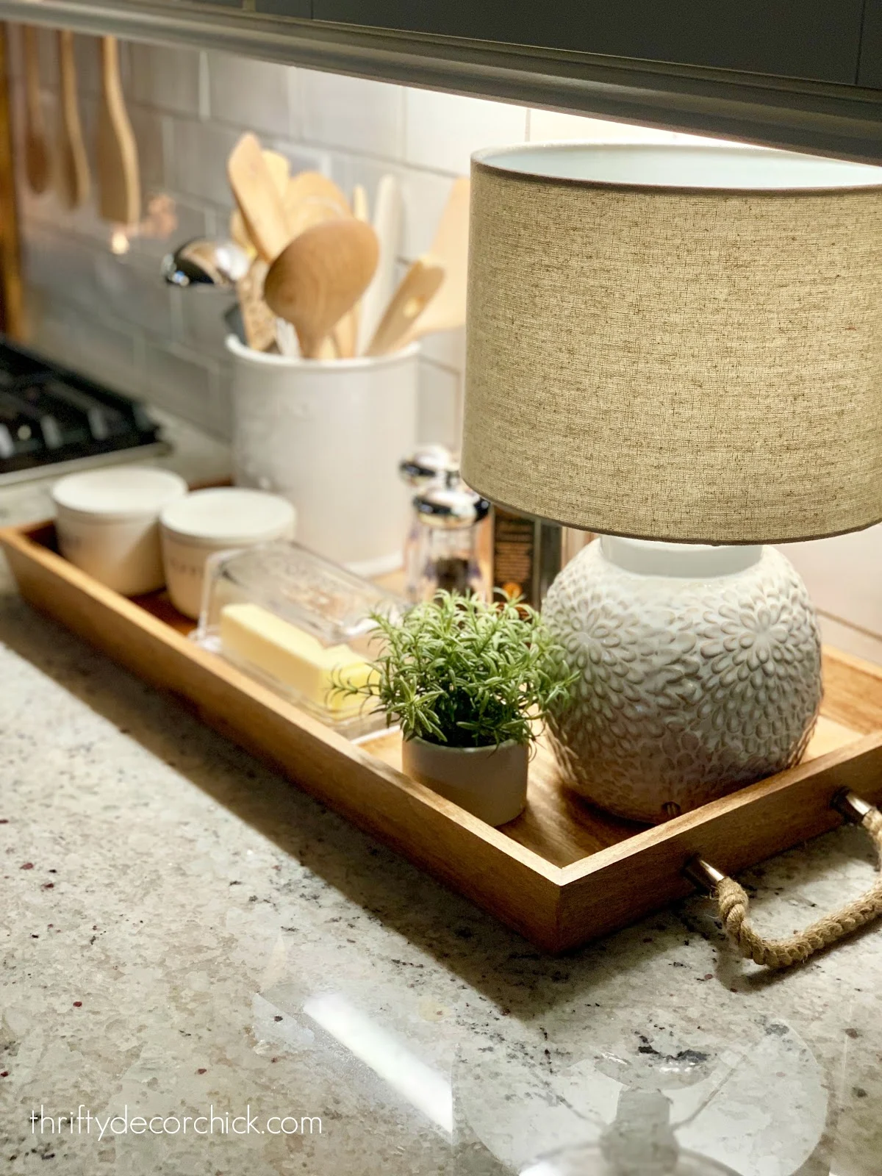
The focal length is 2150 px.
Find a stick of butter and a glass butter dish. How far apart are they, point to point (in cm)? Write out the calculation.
Stick of butter: pixel (292, 655), depth ≈ 141.7 cm
Glass butter dish: pixel (298, 627), depth ≈ 146.3 cm
Difference across the image ≈ 1.8 cm
Depth difference = 146.3 - 141.7 = 4.6 cm
Straight-line distance = √(difference across the image² + depth difference²) = √(1.8² + 4.6²) = 4.9 cm
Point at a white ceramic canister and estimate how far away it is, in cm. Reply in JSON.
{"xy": [331, 447], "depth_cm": 160.9}
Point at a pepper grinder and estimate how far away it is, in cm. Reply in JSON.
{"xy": [419, 481], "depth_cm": 153.8}
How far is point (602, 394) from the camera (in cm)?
117.7
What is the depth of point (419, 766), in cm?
130.6
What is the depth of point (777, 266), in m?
1.14
